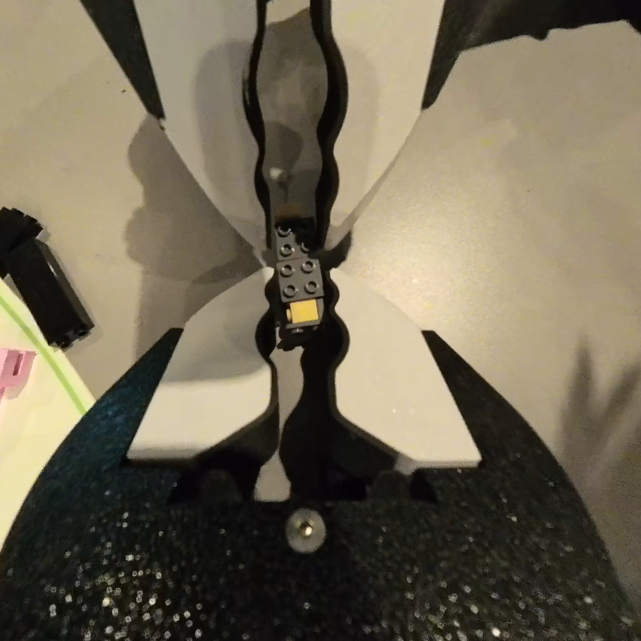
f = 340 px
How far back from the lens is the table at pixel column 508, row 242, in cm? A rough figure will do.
15 cm.
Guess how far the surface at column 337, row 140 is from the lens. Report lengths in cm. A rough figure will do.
9 cm.
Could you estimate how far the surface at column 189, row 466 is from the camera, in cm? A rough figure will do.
6 cm.
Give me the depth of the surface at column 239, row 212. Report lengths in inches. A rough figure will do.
4 in.
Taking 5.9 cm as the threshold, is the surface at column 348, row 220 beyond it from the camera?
Yes.
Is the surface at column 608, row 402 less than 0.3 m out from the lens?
Yes.
